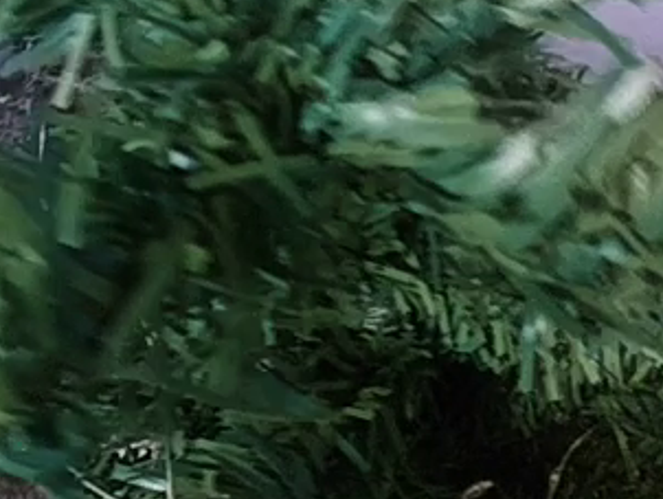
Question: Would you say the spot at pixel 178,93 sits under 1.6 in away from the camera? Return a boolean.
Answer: false

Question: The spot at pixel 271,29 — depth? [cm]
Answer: approx. 10.1 cm

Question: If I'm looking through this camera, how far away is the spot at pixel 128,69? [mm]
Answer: approx. 95 mm

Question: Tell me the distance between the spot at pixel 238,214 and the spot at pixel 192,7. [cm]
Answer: approx. 2.9 cm

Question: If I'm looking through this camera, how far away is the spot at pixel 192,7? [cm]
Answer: approx. 9.9 cm

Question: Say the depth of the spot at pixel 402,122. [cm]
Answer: approx. 9.9 cm

